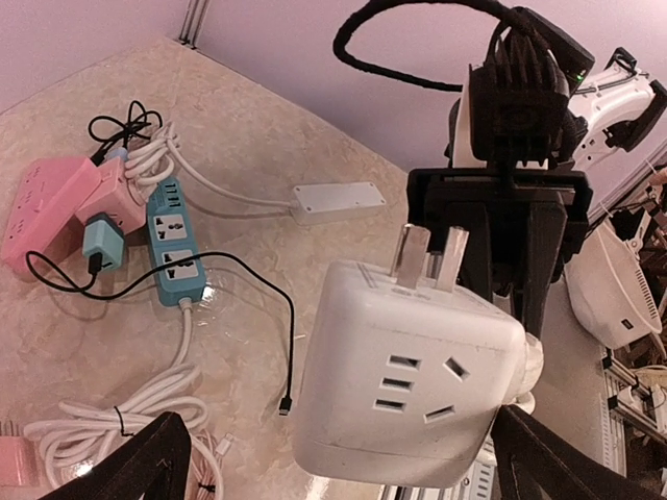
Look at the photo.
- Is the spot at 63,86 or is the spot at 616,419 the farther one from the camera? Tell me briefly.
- The spot at 616,419 is further away.
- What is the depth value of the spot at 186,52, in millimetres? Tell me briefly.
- That's 662 millimeters.
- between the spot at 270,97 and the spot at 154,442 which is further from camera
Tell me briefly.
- The spot at 270,97 is further.
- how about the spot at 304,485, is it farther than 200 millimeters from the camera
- yes
